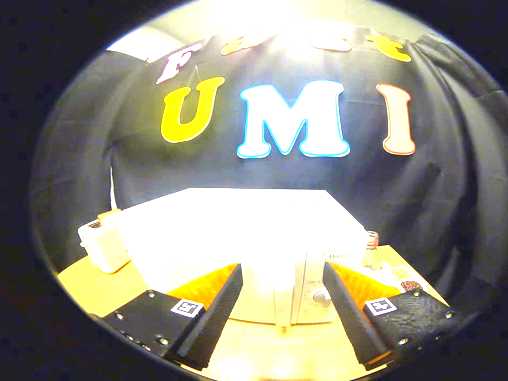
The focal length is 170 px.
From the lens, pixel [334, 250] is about 6 inches away.
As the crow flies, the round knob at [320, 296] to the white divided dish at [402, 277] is 12 inches.
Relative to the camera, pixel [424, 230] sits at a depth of 15 inches.
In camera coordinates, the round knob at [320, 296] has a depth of 7 inches.
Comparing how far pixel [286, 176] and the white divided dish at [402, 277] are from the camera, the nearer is the white divided dish at [402, 277].
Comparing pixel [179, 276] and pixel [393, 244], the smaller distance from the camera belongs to pixel [179, 276].
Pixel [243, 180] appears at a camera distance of 23 inches.
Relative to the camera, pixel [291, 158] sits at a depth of 20 inches.
